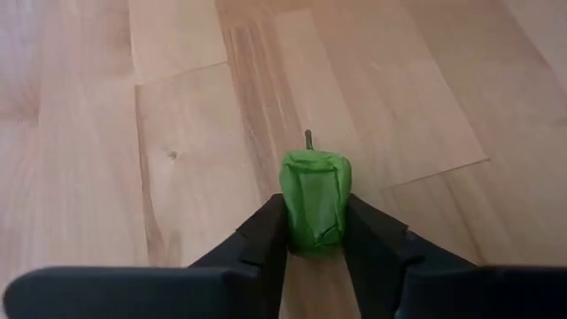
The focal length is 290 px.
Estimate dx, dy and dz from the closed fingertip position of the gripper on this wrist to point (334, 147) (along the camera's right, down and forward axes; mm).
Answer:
(10, -26, 12)

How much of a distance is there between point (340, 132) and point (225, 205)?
5.7 cm

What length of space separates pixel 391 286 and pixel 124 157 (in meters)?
0.116

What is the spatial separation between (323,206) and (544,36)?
141 millimetres

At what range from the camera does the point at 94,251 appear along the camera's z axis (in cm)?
11.1

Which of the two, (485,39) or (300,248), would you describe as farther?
(485,39)

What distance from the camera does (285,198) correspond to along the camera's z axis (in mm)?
97

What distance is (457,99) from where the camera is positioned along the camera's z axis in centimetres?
12.7

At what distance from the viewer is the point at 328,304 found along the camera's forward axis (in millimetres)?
101

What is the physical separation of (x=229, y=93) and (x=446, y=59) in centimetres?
10.3

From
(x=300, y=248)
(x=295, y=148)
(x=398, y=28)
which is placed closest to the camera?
(x=300, y=248)

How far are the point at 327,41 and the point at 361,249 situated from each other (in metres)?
0.104

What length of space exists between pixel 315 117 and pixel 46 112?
127 mm

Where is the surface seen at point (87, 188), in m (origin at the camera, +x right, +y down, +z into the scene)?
(-0.084, 0.011, 0.120)

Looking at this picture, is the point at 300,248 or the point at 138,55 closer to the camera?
the point at 300,248

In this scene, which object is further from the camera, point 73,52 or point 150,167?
point 73,52

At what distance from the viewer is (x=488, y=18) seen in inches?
5.61

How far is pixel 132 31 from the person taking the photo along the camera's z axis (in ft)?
0.493

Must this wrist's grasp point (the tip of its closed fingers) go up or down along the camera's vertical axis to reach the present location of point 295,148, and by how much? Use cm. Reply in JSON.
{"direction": "up", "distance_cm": 2.5}

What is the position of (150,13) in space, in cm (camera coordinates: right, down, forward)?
(-7.4, -8.1, 15.4)

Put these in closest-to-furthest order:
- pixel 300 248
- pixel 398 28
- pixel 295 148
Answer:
pixel 300 248
pixel 295 148
pixel 398 28

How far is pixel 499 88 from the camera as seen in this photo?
12.8 cm

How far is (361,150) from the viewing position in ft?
0.396

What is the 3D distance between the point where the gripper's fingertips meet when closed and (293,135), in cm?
3.5

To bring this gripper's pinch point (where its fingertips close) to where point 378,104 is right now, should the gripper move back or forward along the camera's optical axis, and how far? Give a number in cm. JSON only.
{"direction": "forward", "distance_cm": 1.8}

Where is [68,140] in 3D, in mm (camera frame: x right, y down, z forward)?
(-99, -10, 129)

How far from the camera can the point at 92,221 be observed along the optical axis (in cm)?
11.5
